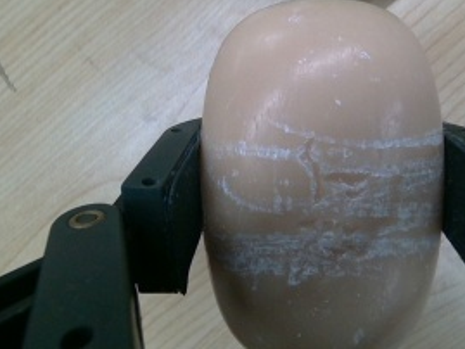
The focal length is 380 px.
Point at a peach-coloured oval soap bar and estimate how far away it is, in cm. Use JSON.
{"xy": [322, 133], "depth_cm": 6.7}
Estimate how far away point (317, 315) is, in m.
0.074
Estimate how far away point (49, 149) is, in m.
0.166
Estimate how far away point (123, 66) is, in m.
0.160
